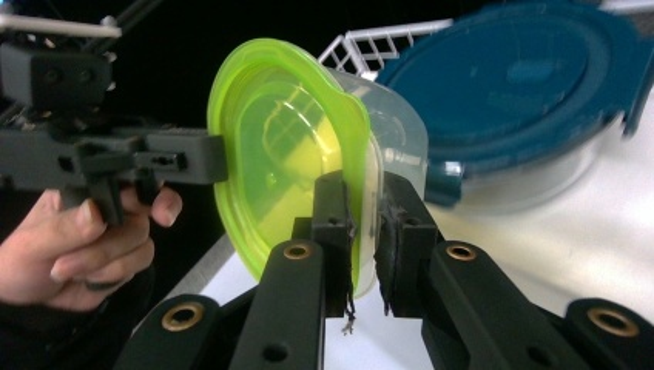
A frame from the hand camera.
> Is the spot at column 147, row 202 at a shallower depth than the spot at column 133, row 156?
[1] No
[2] Yes
1
> How much greater is the camera distance to the dark teal lid near column 525, row 85 than to the spot at column 340, row 193?
[1] 90 mm
[2] 163 mm
1
> The spot at column 40, row 116: more than 400 mm from the lens or not?
[1] No
[2] Yes
1
> Which is more close to camera, the spot at column 443, row 148 or the spot at column 221, row 293?
[1] the spot at column 443, row 148
[2] the spot at column 221, row 293
1
> Camera-to-spot at column 238, row 104 range?
[1] 160 mm
[2] 251 mm
[3] 394 mm
1
